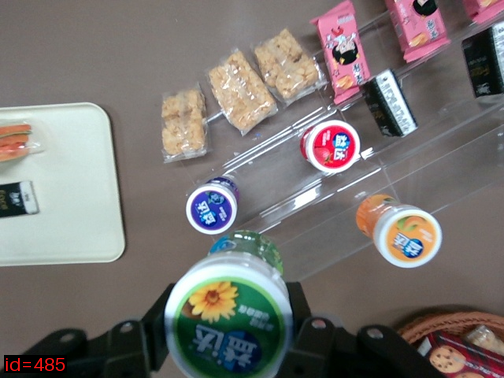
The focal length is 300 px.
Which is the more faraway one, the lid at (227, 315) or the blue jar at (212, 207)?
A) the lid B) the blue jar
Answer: B
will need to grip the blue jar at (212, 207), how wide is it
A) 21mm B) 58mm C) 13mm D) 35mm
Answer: B
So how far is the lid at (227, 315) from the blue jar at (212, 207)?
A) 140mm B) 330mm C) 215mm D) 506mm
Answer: C
